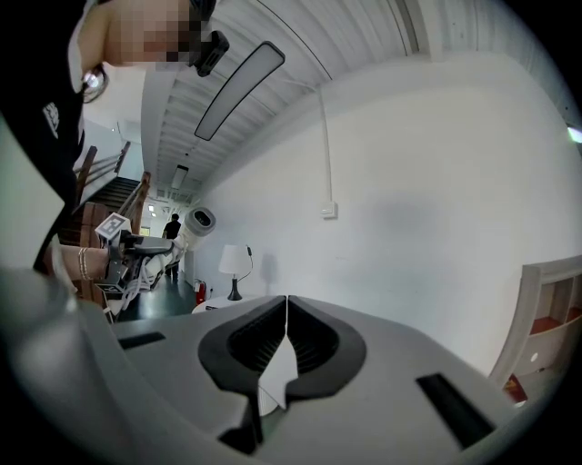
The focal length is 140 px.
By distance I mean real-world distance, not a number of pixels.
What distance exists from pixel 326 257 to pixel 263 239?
1.976 ft

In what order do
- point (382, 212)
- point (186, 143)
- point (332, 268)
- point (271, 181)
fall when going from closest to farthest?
point (382, 212), point (332, 268), point (271, 181), point (186, 143)

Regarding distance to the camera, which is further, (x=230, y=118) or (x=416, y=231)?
(x=230, y=118)

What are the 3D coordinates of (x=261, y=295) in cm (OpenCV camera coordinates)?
(-25.2, 55.5, 109.1)

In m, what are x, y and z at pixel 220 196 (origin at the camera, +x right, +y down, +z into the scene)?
(-1.171, -0.562, 2.107)

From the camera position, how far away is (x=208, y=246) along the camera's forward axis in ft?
7.256

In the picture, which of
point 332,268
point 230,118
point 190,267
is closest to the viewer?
point 332,268

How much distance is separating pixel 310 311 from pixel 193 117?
2.343 metres

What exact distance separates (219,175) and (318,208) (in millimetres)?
2353

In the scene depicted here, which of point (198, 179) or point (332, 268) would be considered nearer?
point (332, 268)

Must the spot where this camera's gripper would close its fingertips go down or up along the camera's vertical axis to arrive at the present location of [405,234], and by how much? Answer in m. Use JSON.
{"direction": "up", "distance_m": 0.034}

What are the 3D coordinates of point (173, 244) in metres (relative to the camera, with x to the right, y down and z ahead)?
(-0.264, 0.032, 0.252)

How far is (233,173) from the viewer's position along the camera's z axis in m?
1.872

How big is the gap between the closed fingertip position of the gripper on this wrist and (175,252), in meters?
0.297

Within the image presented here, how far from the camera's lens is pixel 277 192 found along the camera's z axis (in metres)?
1.112

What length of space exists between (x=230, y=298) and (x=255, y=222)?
27.57 inches

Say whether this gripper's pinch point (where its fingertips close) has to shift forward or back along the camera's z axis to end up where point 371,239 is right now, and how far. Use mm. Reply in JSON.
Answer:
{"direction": "forward", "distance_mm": 497}

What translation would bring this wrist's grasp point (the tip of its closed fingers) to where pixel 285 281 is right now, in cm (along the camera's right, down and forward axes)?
(-2.9, 31.0, 82.5)

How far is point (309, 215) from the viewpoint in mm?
866

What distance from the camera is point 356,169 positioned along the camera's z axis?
0.687 m

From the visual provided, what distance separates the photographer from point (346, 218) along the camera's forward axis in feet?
2.312

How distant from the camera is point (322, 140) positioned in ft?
2.830

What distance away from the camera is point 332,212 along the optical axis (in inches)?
28.22

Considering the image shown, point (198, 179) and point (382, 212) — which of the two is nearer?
point (382, 212)

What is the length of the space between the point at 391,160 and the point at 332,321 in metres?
0.798

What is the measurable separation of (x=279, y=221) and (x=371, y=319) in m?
0.996

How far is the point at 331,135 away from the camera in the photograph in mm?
816
